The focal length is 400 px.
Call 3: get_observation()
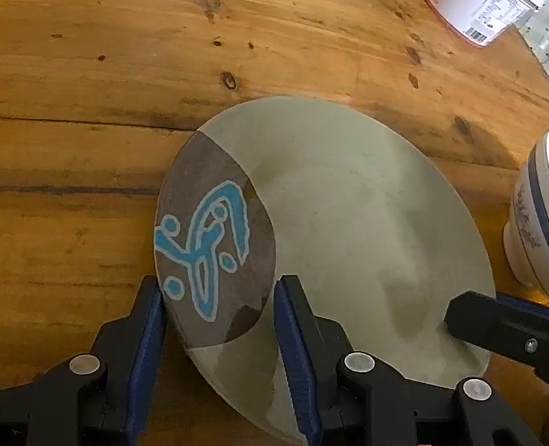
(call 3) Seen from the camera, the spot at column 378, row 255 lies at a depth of 17 centimeters.
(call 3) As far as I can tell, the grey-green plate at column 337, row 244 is 16 centimeters from the camera.
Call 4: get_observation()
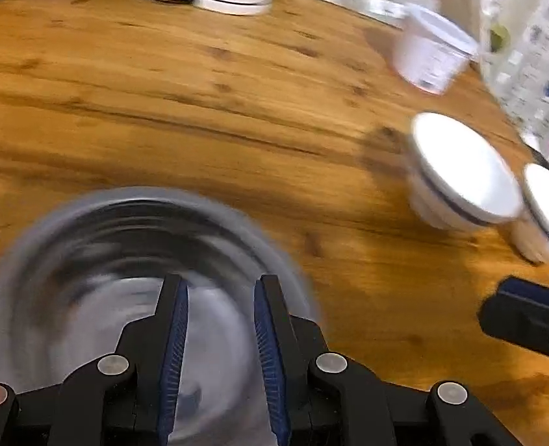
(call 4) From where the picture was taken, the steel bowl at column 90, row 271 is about 16 centimeters away.
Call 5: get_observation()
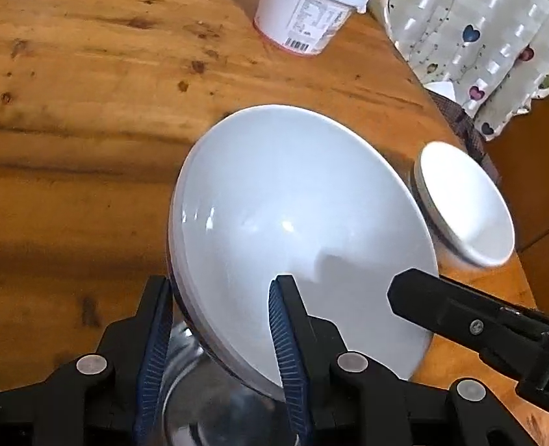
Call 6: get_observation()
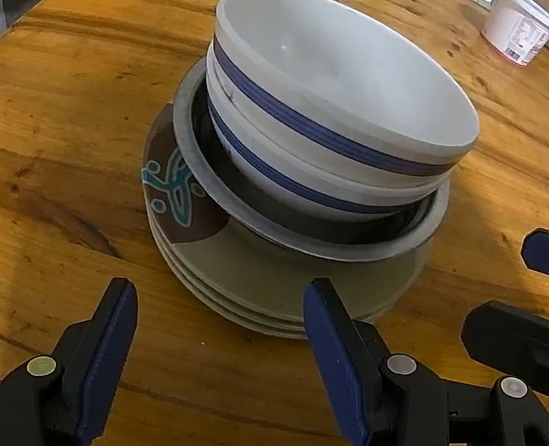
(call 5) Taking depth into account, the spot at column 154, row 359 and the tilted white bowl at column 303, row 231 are 10 centimeters apart.
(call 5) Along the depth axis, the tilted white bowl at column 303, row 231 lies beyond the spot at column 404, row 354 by 3 centimeters.
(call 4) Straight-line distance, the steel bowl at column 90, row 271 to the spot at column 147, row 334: 8 centimeters.
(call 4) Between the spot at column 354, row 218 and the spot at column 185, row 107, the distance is 16 centimeters.
